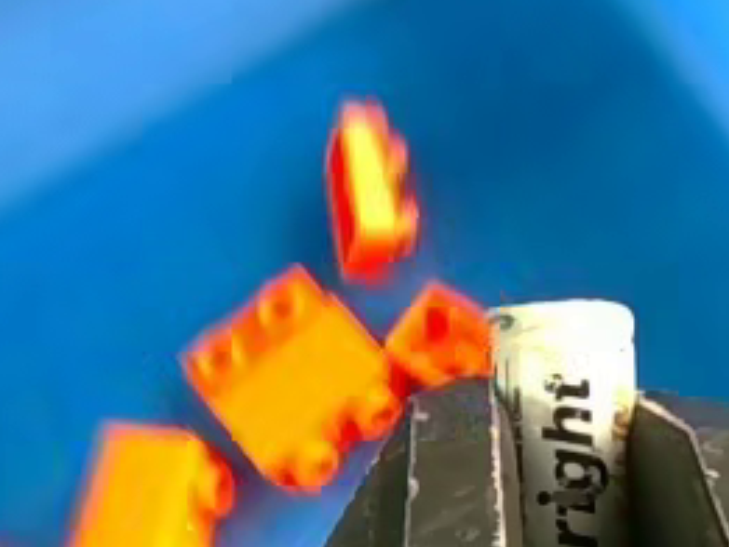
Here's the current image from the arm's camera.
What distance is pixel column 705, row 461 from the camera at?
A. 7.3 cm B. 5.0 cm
A
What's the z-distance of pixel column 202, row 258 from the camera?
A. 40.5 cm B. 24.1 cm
B
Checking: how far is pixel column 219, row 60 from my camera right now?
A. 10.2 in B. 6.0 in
A
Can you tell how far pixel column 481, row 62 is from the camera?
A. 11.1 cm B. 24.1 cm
B
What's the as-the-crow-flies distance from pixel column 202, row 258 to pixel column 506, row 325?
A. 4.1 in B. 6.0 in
B
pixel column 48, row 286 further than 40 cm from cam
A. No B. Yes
A
